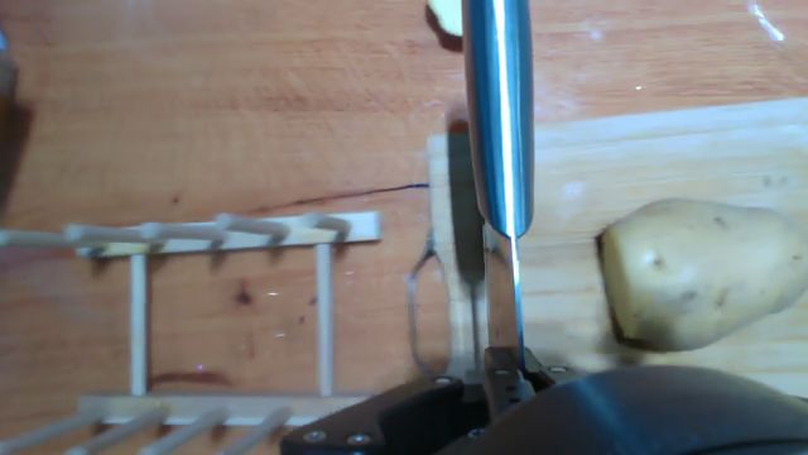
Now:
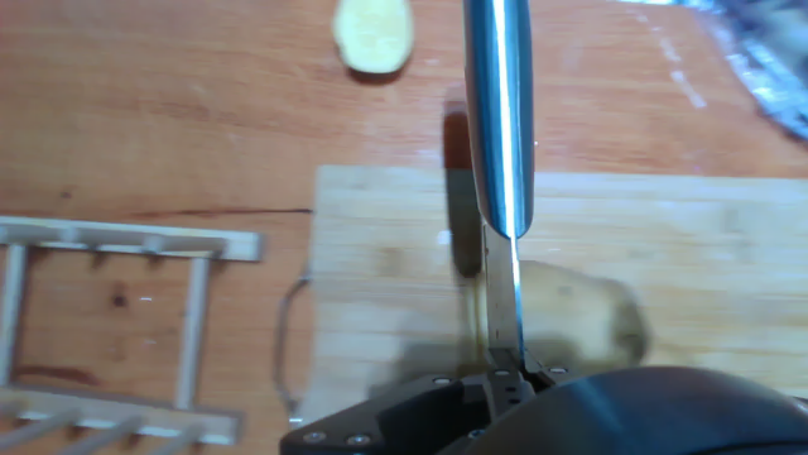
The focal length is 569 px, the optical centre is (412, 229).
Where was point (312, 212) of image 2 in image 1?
[424, 186]
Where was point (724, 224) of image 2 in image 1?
out of view
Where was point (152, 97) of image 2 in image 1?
[248, 94]
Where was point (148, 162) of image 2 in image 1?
[253, 158]
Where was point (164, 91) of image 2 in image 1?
[260, 86]
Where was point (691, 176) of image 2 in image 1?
[805, 100]
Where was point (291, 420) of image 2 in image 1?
hidden
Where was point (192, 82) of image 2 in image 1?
[286, 74]
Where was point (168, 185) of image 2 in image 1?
[276, 178]
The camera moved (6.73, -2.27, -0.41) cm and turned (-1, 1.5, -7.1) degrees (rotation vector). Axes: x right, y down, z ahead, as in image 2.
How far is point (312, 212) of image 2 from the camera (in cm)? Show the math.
Same point in image 1: (424, 186)
Lens distortion: small
With the camera's turn undone = (424, 186) rotated by (1, -1.5, 7.1) degrees = (415, 177)
Disparity in x = 415 - 312 = 103 px
Pixels from centre = 415 - 412 = 3 px
Depth = (focal length * move right - pixels from centre * move ahead) / disparity = (569 * 6.73 - 3 * (-0.41)) / 103 = (3829.37 - (-1.23)) / 103 = 3830.6 / 103 = 37.2 cm
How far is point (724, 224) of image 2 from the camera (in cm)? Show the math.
Same point in image 1: out of view, so can't triangulate
Estimated depth: about 35.4 cm
